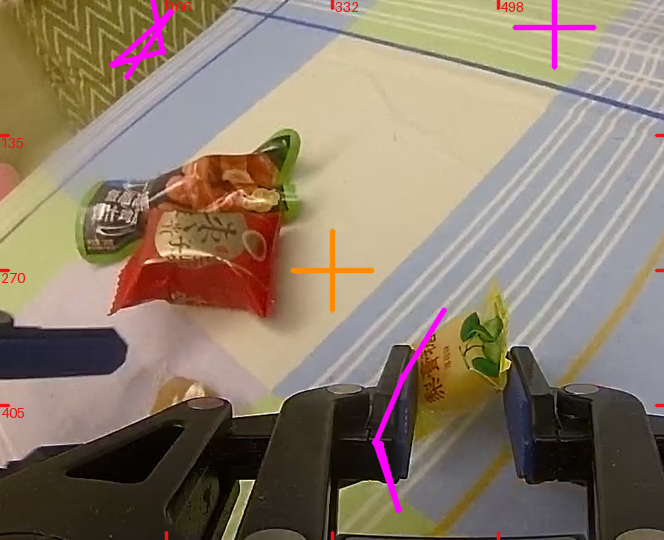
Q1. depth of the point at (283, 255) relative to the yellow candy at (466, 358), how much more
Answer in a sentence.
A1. The depth of the point at (283, 255) exceeds that of the yellow candy at (466, 358) by 4.5 inches.

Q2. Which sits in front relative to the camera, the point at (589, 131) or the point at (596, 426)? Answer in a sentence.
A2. When the point at (589, 131) and the point at (596, 426) are compared by distance to the camera, the closer is the point at (596, 426).

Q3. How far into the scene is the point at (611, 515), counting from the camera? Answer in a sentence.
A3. Relative to the camera, the point at (611, 515) sits at a depth of 2.4 inches.

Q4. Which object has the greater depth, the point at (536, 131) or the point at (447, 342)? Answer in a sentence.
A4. Given the point at (536, 131) and the point at (447, 342), the farther one from the lens is the point at (536, 131).

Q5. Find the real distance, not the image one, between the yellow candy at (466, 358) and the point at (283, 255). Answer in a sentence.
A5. The segment joining the yellow candy at (466, 358) and the point at (283, 255) has a length of 5.0 inches.

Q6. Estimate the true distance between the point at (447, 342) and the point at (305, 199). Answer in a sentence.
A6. Measured point to point, the point at (447, 342) and the point at (305, 199) are 5.5 inches apart.

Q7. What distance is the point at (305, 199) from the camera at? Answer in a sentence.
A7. Measured from the camera, the point at (305, 199) is 10.6 inches away.

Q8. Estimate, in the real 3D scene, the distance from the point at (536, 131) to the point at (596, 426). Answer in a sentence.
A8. The real-world distance between the point at (536, 131) and the point at (596, 426) is approximately 7.4 inches.

